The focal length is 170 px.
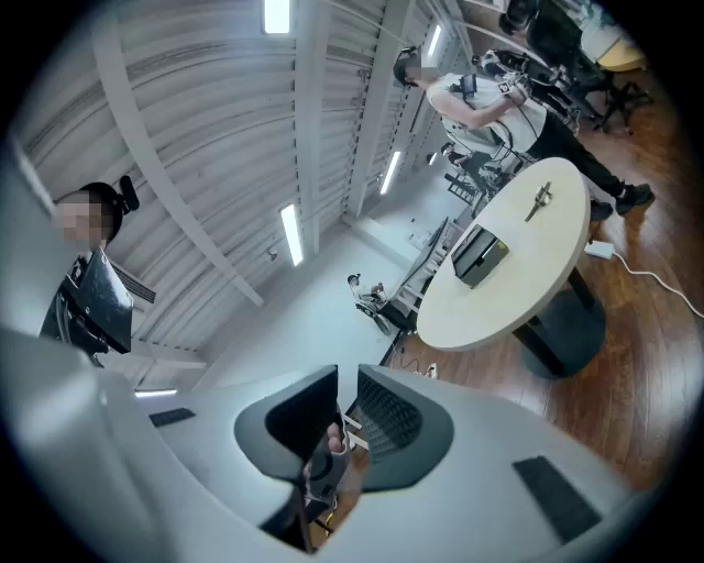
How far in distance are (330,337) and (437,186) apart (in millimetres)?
5757

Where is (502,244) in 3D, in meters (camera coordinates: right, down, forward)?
(0.464, -0.103, 0.398)

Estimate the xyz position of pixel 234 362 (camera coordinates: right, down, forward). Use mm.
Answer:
(-2147, 1562, 2521)

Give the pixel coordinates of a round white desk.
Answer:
(517, 289)

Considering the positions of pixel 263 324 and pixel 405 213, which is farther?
pixel 405 213

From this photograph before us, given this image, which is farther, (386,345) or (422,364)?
(386,345)

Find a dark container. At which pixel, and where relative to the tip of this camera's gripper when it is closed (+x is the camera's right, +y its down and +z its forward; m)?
(482,254), offset (0.439, -0.131, 0.352)

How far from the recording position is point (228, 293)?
2.405m

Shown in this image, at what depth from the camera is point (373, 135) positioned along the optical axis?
2.516m

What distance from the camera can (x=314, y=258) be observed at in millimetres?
3733

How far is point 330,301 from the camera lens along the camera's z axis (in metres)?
3.384

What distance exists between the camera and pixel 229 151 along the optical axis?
119.0 cm

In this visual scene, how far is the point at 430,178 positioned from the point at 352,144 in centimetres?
371.7

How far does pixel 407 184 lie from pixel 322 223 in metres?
3.395

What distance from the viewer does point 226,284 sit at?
2260 mm

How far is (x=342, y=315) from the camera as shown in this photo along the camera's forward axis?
10.858 ft

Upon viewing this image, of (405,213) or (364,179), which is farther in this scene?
(405,213)

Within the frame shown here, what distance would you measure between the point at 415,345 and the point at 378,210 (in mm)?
3767

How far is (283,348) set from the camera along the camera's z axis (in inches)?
111.54
